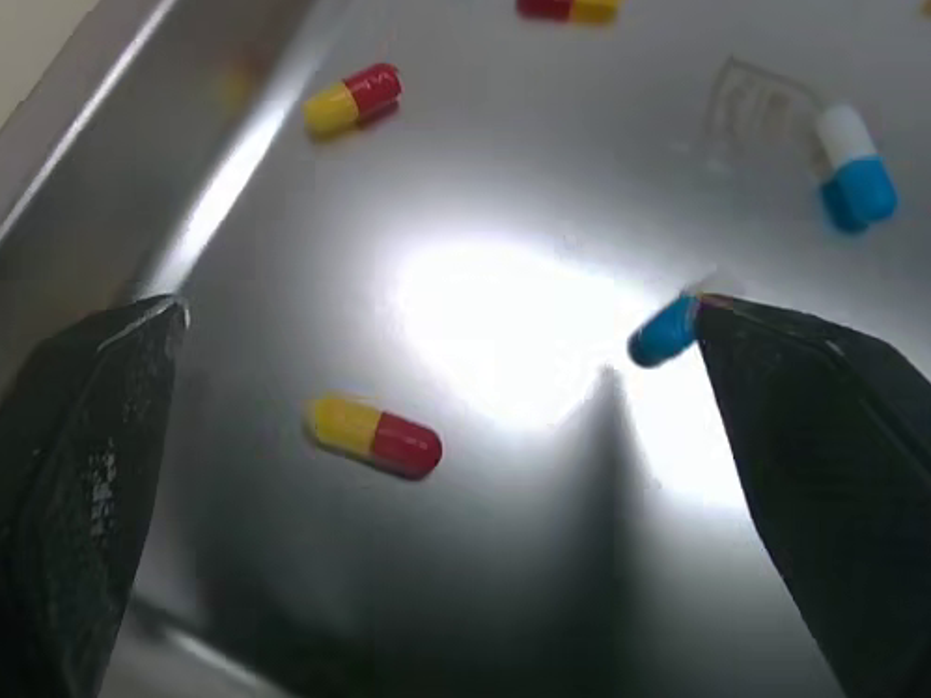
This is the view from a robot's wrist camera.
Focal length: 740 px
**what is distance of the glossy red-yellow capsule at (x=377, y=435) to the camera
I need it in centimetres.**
The distance from the camera to the glossy red-yellow capsule at (x=377, y=435) is 10.8 centimetres.

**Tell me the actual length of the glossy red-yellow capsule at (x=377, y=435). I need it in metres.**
Based on the photo, the length of the glossy red-yellow capsule at (x=377, y=435) is estimated at 0.021 metres.

